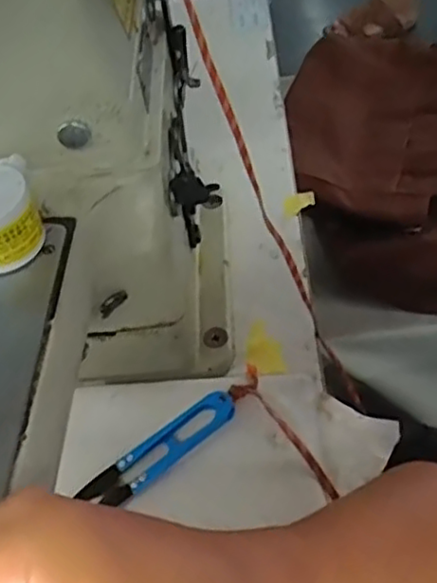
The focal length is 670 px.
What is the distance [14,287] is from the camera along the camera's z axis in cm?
27.9

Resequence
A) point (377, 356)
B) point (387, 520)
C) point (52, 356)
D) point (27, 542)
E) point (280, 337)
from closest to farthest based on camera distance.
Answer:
point (27, 542) < point (387, 520) < point (52, 356) < point (280, 337) < point (377, 356)

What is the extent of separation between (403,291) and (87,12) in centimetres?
46.9

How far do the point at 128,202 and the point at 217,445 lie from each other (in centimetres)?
13.9

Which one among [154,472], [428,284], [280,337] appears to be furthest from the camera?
[428,284]

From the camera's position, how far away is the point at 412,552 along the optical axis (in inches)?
8.31

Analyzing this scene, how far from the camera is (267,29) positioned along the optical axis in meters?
0.642

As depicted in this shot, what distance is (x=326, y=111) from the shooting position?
0.737 m

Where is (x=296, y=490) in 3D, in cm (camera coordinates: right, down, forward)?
(4.0, 10.1, 35.1)

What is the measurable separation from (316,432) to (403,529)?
16.7 centimetres

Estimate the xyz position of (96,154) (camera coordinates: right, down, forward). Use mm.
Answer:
(-57, -63, 308)

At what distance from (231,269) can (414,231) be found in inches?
9.75

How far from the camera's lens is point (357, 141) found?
74.1cm

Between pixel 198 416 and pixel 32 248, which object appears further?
pixel 198 416

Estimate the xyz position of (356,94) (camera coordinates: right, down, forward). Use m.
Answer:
(0.164, -0.234, 0.776)

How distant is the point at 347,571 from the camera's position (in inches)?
7.87

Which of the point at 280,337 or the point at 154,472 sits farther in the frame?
the point at 280,337

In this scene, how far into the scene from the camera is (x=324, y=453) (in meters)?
0.380

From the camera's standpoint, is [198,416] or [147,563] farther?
[198,416]

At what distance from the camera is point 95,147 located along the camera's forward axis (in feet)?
0.998

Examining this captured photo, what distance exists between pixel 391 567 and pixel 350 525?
1.7 cm

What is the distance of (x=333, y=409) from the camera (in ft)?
1.320

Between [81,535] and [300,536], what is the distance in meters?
0.072
